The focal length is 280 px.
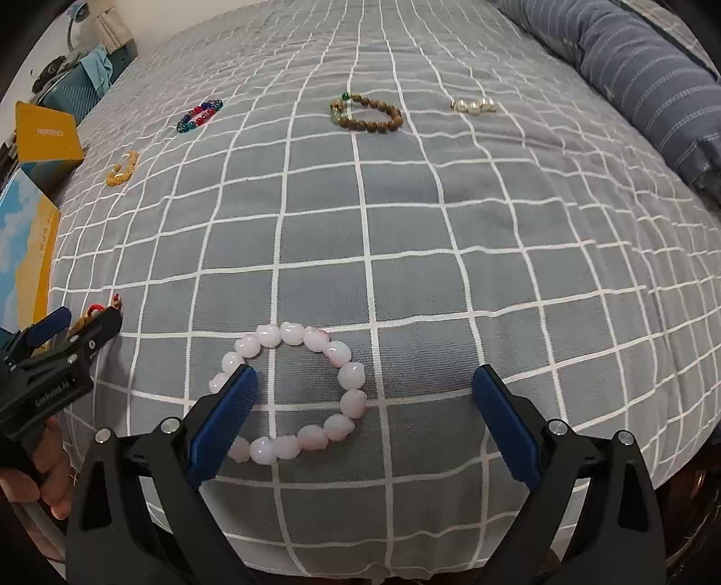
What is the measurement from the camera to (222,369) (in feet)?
0.392

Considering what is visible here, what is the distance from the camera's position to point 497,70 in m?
0.270

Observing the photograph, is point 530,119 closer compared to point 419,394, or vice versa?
point 419,394

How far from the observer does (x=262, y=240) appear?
151mm

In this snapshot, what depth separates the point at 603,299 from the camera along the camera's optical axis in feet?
0.423

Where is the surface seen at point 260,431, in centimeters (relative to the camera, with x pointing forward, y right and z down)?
(10.7, -4.8, 6.2)

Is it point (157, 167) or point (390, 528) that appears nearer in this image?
point (390, 528)

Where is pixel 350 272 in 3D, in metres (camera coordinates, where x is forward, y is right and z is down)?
(0.142, -0.009, -0.011)

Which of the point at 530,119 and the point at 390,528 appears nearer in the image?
the point at 390,528

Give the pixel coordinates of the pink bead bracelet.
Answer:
(292, 395)

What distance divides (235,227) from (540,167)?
0.228 metres

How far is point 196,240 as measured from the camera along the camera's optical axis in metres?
0.153

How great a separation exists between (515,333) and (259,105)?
0.964 feet

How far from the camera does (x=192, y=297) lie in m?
0.137

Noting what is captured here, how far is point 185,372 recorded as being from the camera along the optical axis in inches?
4.68

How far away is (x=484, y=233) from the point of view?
0.498 ft

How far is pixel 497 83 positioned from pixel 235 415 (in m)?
0.400

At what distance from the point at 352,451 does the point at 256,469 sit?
0.149ft
